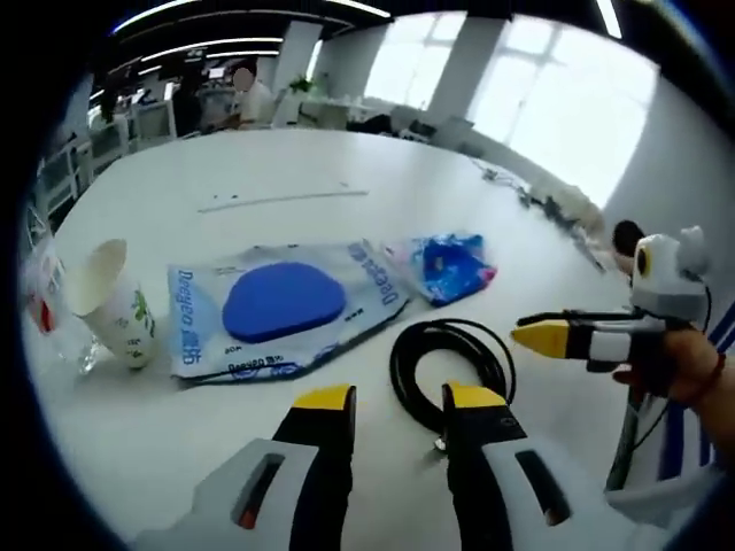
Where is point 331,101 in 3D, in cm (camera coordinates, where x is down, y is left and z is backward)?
(-217.6, 73.2, -226.3)

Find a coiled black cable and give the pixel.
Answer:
(448, 330)

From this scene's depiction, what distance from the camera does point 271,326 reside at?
170 mm

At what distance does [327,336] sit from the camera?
0.606 ft

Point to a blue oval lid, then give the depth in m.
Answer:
(286, 304), 0.188 m

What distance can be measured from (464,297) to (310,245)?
0.19 metres

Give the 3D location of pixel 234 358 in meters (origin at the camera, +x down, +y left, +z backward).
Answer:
(0.054, 0.113, -0.142)

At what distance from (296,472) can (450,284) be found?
25.3 cm

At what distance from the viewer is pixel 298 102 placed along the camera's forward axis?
2024mm

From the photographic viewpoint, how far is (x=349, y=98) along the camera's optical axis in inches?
105.95

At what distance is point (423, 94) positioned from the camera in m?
2.50

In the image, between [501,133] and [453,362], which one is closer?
[453,362]

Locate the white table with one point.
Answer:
(287, 171)

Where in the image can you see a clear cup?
(44, 293)

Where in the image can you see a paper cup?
[113, 308]

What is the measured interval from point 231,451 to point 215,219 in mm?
277

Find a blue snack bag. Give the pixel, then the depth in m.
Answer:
(450,264), 0.300 m

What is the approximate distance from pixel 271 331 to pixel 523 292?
1.115 feet

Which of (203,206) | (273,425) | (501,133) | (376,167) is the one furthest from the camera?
(501,133)

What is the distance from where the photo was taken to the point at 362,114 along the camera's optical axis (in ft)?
7.68

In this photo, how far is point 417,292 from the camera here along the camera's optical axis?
10.18 inches

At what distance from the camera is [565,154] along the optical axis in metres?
1.53

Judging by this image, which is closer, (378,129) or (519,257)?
(519,257)
